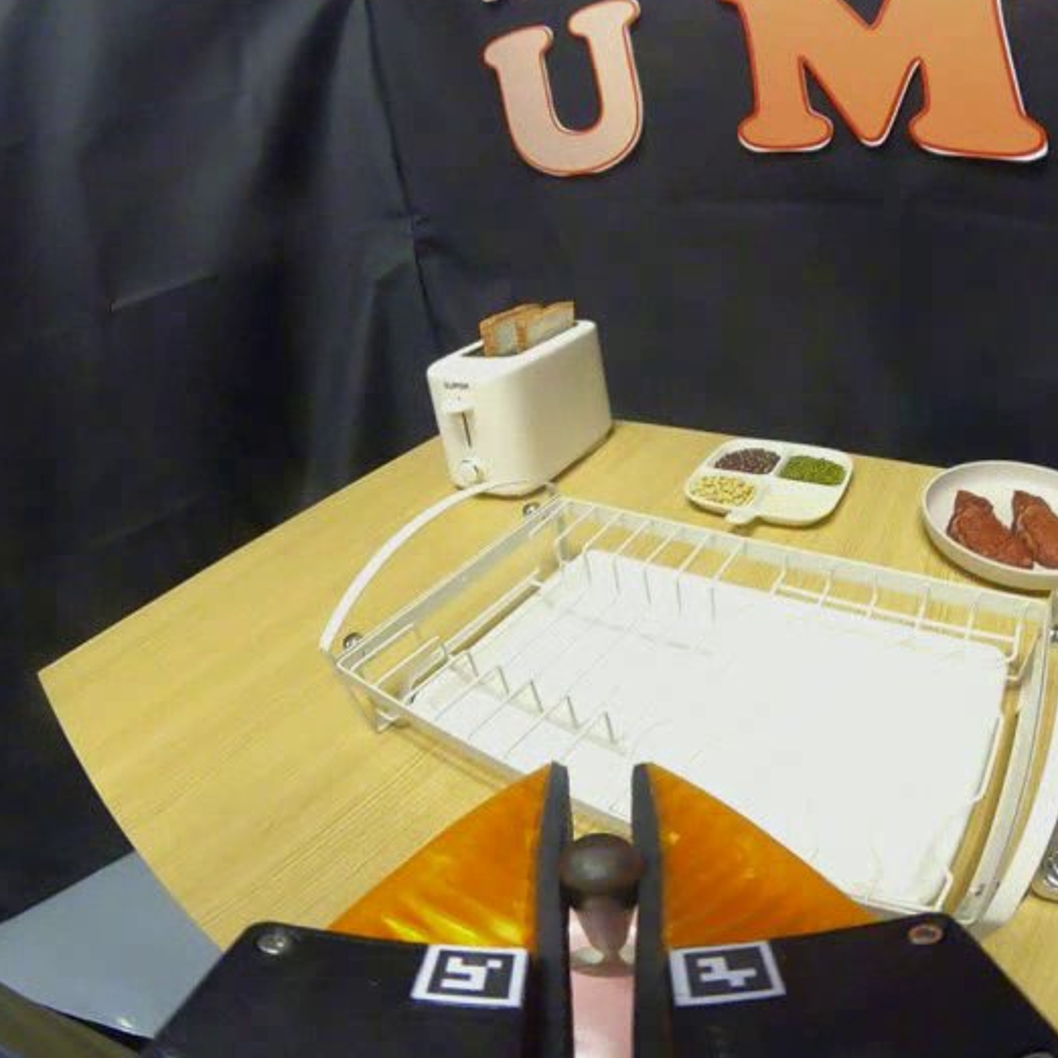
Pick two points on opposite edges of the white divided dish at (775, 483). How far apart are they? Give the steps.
True size ≈ 16.4 cm
Edge pixels: (686, 482), (850, 482)
Apparent size = 850 - 686 = 164 px
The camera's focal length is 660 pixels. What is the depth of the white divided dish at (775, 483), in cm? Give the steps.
Depth = focal length × true size / apparent size = 660 × 16.4 / 164 = 66.0 cm
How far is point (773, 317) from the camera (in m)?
0.750
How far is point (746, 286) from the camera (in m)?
0.750
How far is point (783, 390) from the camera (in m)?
0.792
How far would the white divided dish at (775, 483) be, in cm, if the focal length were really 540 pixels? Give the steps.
Depth = focal length × true size / apparent size = 540 × 16.4 / 164 = 54.0 cm
